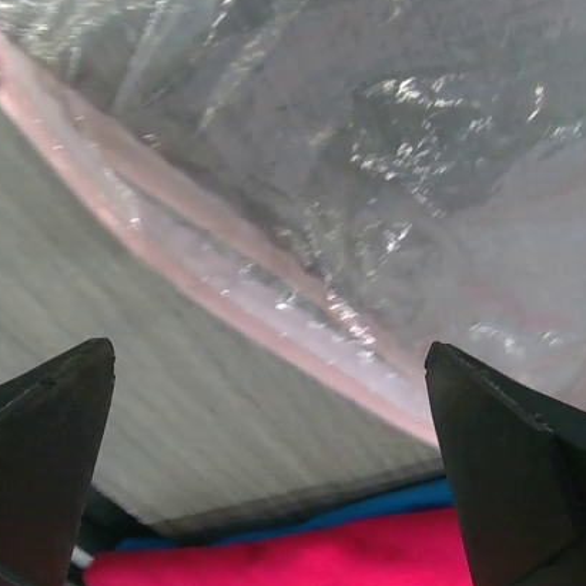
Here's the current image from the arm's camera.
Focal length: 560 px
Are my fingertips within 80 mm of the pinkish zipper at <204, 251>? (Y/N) Y
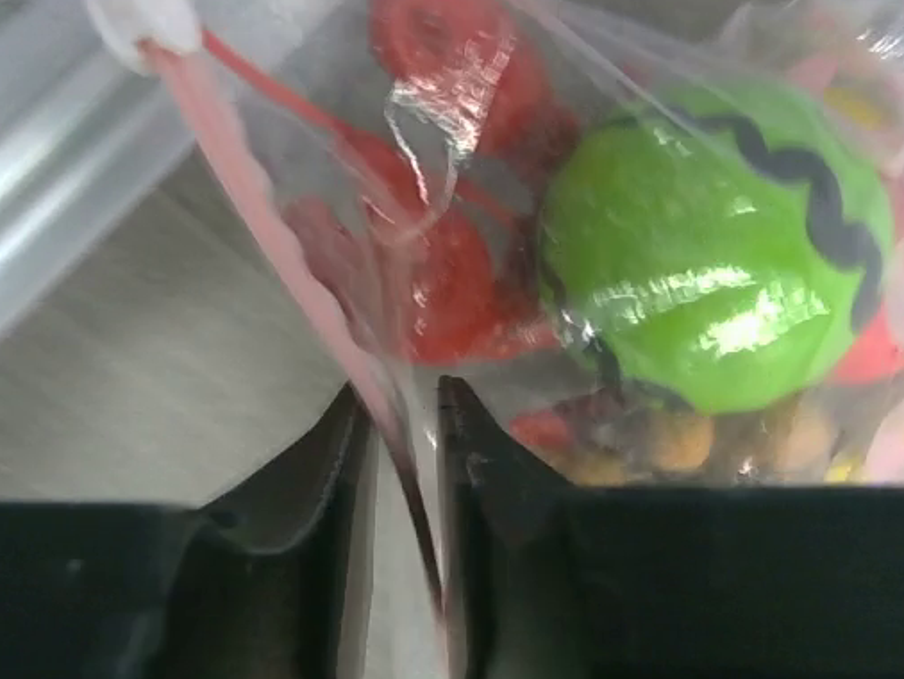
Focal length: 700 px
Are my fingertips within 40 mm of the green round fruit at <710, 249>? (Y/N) N
